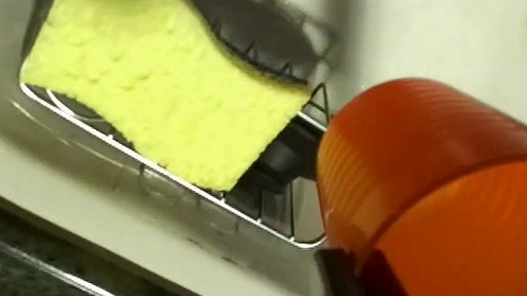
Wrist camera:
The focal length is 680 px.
Seen from the camera, does reaching the orange cup from its right put the hand between the yellow sponge and the orange cup?
=> No
If the gripper drifted off the orange cup and ended up over the yellow sponge, which way did it drift, right or left?
=> Left
A shout from the camera bounces off each object. Which of the orange cup or the yellow sponge sends its echo back quicker?
=> The orange cup
Is it false that the yellow sponge is closer to the camera than the orange cup?
=> Yes
